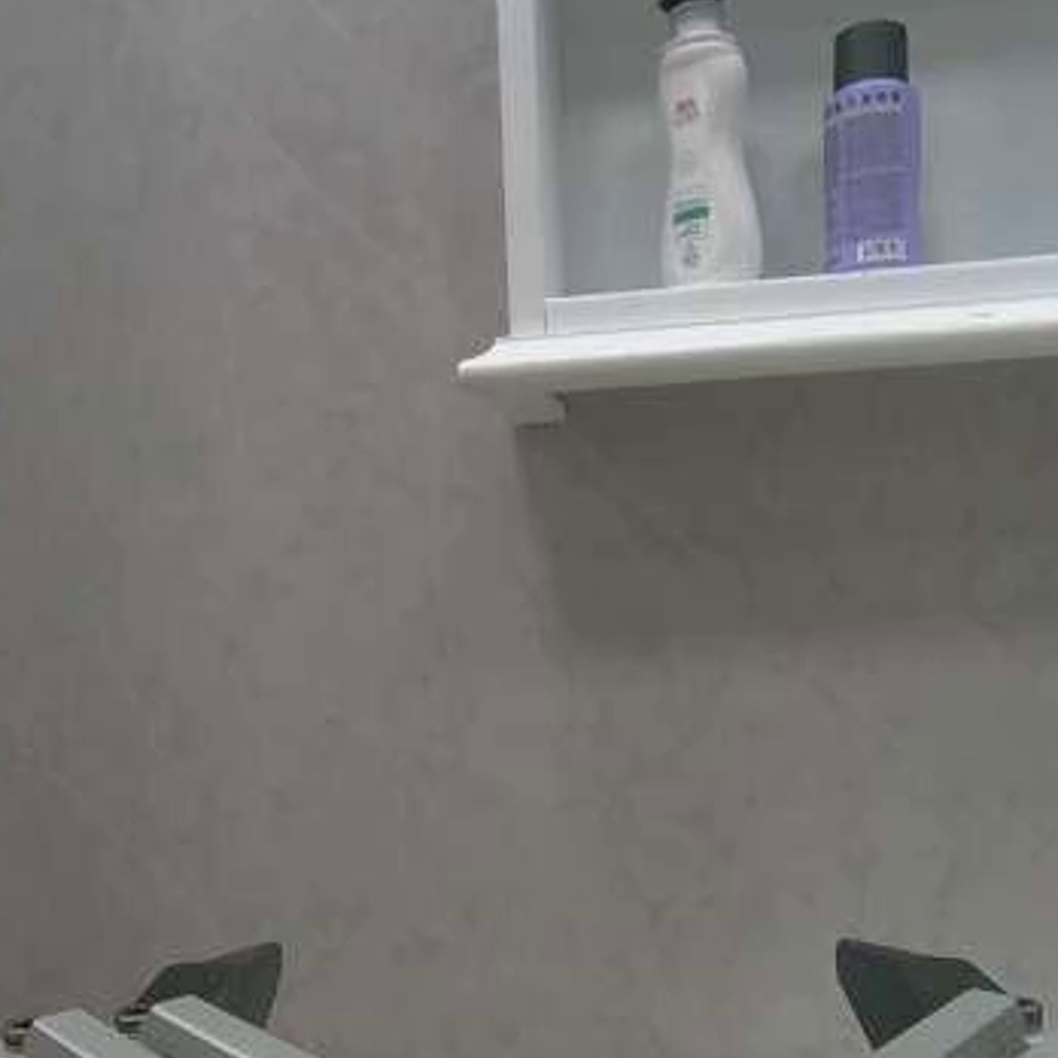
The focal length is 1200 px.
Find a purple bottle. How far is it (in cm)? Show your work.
Pixel: (877, 104)
Endpoints: (872, 22), (872, 266)
Size in pixels = 266 - 22 = 244 px
Physical size ~ 11.5 cm
Depth = focal length * physical size / size in pixels = 1200 * 11.5 / 244 = 56.6 cm
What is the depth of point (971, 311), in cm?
50.8
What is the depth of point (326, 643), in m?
0.70
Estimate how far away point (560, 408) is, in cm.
64.5
